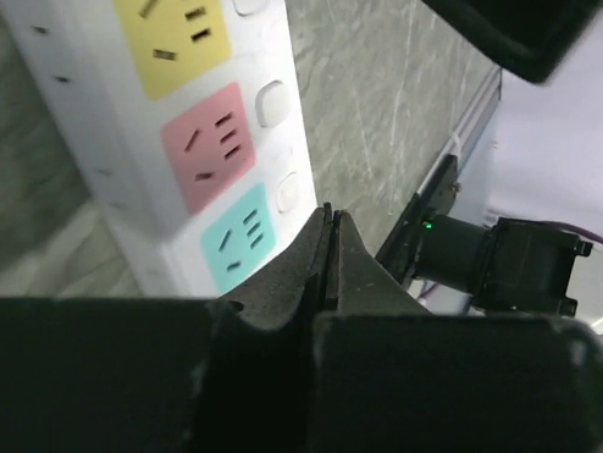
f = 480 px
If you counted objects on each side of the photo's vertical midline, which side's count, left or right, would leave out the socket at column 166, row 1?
right

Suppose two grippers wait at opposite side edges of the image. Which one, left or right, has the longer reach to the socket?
right

